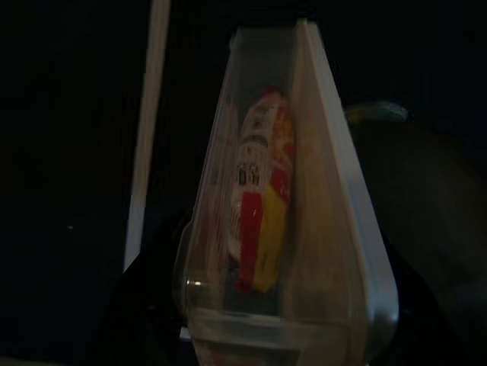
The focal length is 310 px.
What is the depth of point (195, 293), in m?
0.074
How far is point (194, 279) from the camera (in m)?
0.076
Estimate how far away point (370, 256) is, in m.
0.071
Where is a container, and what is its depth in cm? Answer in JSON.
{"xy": [332, 327], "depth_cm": 7.1}
